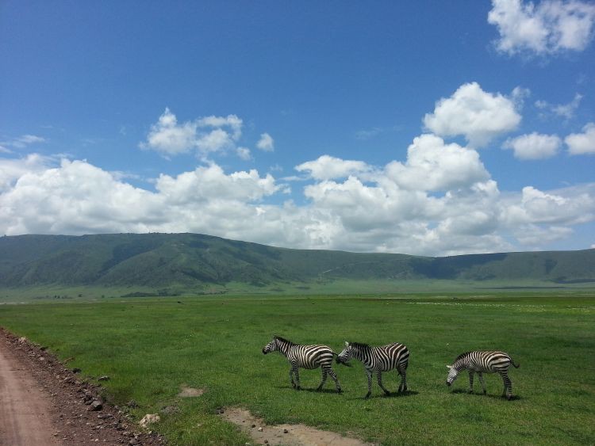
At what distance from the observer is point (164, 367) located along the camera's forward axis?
90.5ft

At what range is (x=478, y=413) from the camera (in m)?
18.0

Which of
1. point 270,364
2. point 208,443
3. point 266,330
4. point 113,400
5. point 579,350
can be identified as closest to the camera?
point 208,443

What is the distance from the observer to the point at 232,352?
3297 centimetres

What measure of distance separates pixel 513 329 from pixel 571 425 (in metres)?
34.5

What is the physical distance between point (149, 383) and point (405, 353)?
1396 cm

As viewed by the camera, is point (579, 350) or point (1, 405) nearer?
point (1, 405)

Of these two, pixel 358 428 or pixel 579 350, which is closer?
pixel 358 428

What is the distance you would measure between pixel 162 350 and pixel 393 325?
29.7 meters

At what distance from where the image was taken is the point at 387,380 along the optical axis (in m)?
24.7

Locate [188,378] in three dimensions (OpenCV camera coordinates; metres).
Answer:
(-6.34, 9.04, 24.42)

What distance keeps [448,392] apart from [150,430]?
14622mm

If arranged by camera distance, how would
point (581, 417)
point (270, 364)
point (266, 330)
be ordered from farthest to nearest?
point (266, 330)
point (270, 364)
point (581, 417)

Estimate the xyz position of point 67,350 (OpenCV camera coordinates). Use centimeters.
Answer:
(-1906, 1056, 3475)

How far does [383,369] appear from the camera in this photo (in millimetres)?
21359

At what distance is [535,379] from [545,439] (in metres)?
11.0

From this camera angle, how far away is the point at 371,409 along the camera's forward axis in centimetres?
1828

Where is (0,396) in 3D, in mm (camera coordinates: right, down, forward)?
(-14936, 8734, 21125)

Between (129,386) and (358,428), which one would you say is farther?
(129,386)

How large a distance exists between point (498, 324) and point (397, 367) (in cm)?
3864

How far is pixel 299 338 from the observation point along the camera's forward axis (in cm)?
4075

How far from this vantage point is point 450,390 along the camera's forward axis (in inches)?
879

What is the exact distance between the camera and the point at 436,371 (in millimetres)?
26969
